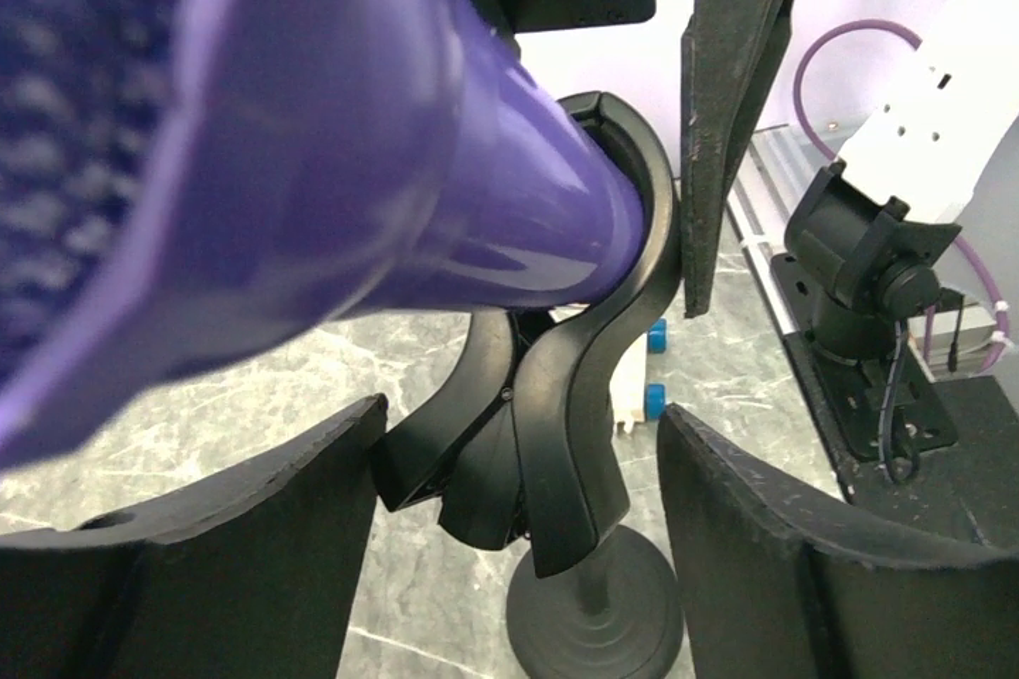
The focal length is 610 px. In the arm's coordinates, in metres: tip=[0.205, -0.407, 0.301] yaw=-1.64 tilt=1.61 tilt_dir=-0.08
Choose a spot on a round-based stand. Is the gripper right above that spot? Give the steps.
Round-based stand: at (595, 623)
Where the gripper would land: (521, 414)
Gap right in the image ≈ -0.024 m (measured parallel to the ground, though from here the point appears right of the landing spot)
Gap up in the image ≈ 0.031 m (measured parallel to the ground, though from here the point appears below the landing spot)
Image right, in the arm's axes = (cos(yaw), sin(yaw)) = (cos(-1.64), sin(-1.64)) = (-0.069, -0.998)
Image up, in the arm's axes = (-sin(yaw), cos(yaw)) = (0.998, -0.069)
Move = gap right * image right + gap up * image up = -0.024 * (-0.069, -0.998) + 0.031 * (0.998, -0.069) = (0.033, 0.022) m
New position = tip + move = (0.205, -0.407) + (0.033, 0.022) = (0.238, -0.385) m
Distance to move = sqrt(0.033^2 + 0.022^2) = 0.040 m
Lined up (within 0.02 m)? 0.040 >= 0.02, so no
